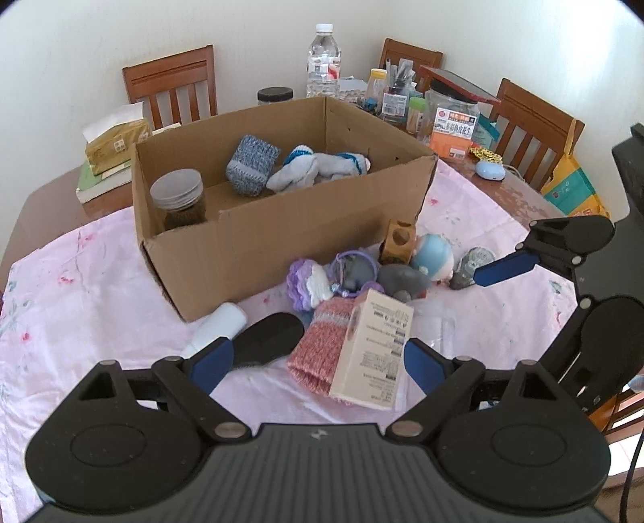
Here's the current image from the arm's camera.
Which one's further back, the spot at pixel x=192, y=134 or the spot at pixel x=382, y=187? Use a full sentence. Of the spot at pixel x=192, y=134 and the spot at pixel x=382, y=187, the camera is farther from the spot at pixel x=192, y=134.
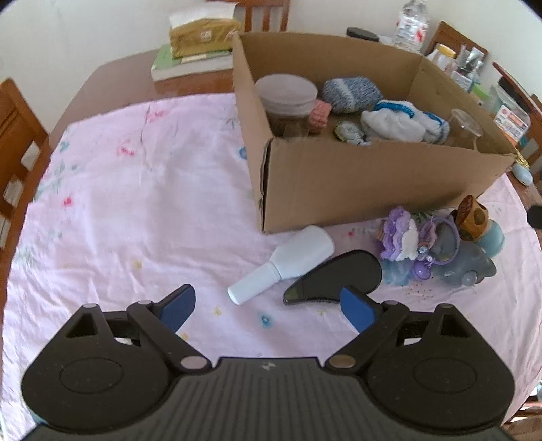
Which one's further back, the spot at pixel x=171, y=161 or the spot at pixel x=287, y=163? Use a full sentence. Of the spot at pixel x=171, y=161 and the spot at pixel x=287, y=163, the camera is farther from the spot at pixel x=171, y=161.
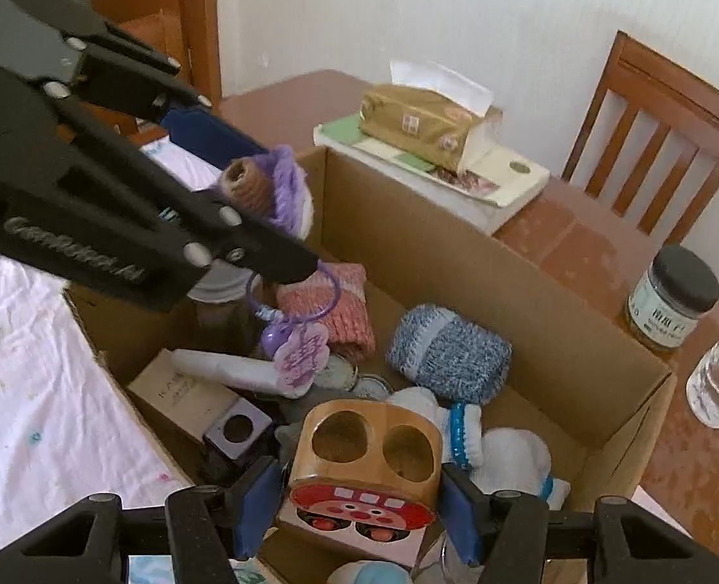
Which one's further back, the spot at pixel x=643, y=379 or the spot at pixel x=244, y=538? Use a full sentence. Of the spot at pixel x=643, y=379 and the spot at pixel x=244, y=538, the camera is farther from the spot at pixel x=643, y=379.
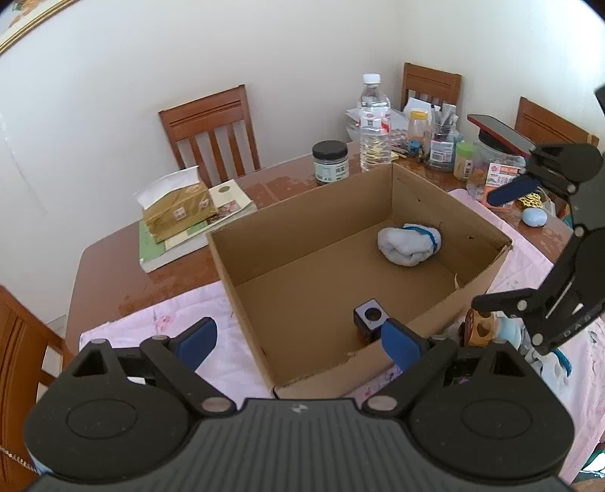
Which one's further back, the spot at pixel x=147, y=390 or the spot at pixel x=179, y=106? Use a full sentence. Of the spot at pixel x=147, y=390 and the spot at pixel x=179, y=106, the camera is farther from the spot at pixel x=179, y=106.
